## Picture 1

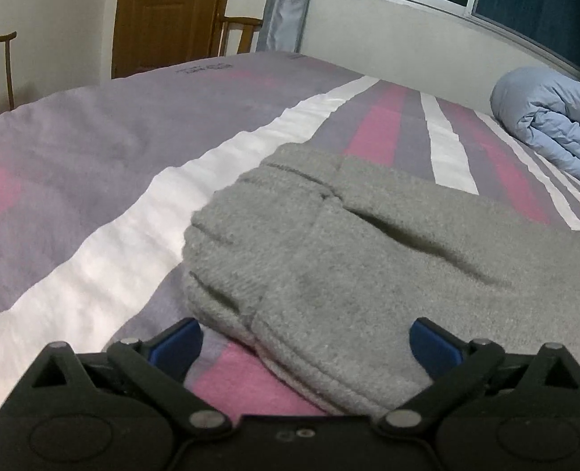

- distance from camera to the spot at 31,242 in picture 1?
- Approx. 15.3 centimetres.
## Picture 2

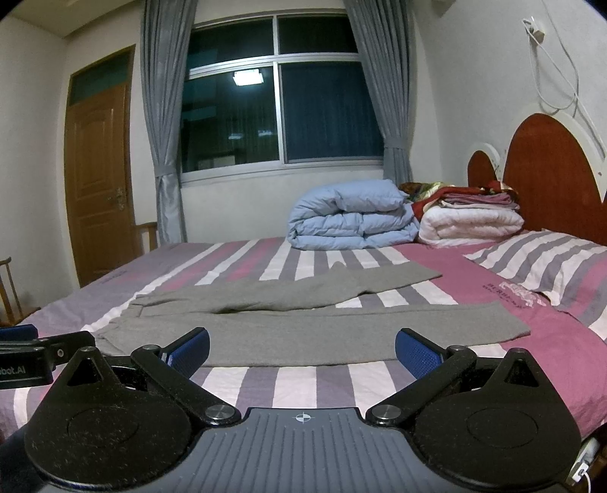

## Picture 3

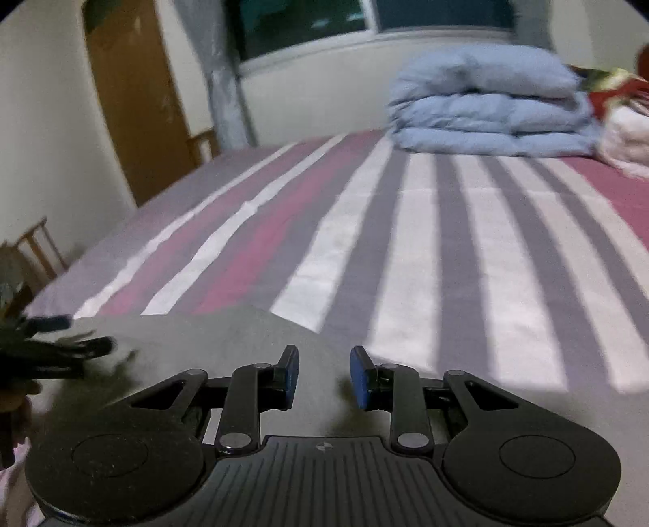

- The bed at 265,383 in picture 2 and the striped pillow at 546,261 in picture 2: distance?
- Approx. 77.1 centimetres.
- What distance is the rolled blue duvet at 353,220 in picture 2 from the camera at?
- Approx. 114.3 centimetres.
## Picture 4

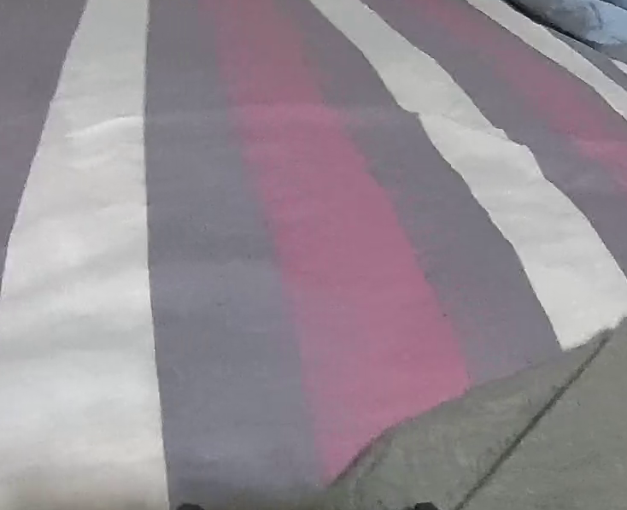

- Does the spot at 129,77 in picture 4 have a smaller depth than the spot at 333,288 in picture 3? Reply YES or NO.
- NO.
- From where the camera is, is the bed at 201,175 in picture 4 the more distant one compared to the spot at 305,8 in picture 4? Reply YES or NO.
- NO.
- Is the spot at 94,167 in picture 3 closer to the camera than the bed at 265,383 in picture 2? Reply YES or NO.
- NO.
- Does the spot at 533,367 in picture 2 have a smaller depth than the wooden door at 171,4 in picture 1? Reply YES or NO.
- YES.
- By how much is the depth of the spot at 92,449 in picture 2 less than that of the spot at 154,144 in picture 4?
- 29.7 centimetres.
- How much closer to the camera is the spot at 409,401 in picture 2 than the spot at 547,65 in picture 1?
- 113.0 centimetres.
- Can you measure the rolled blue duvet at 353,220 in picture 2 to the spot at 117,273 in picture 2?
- Approx. 102.4 centimetres.
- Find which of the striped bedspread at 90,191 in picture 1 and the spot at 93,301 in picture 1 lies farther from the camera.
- The striped bedspread at 90,191 in picture 1.
